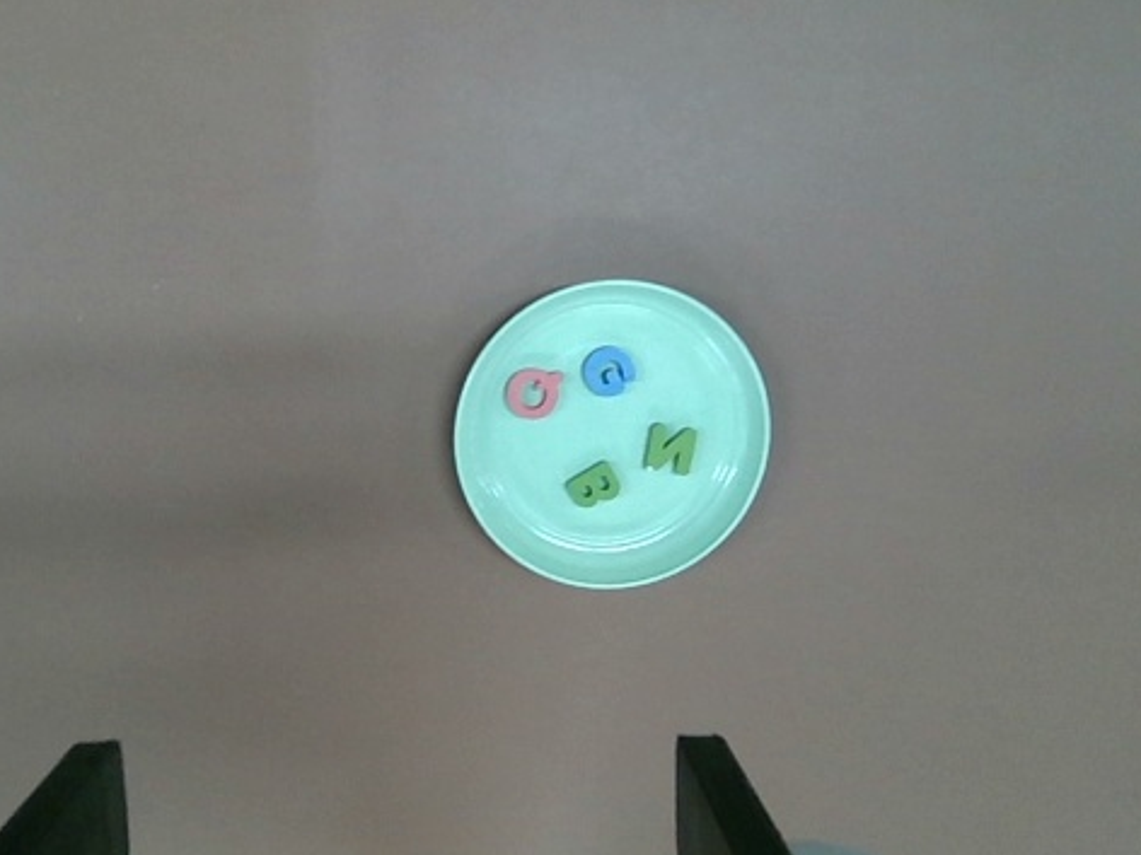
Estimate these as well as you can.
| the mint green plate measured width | 198 mm |
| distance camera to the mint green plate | 606 mm |
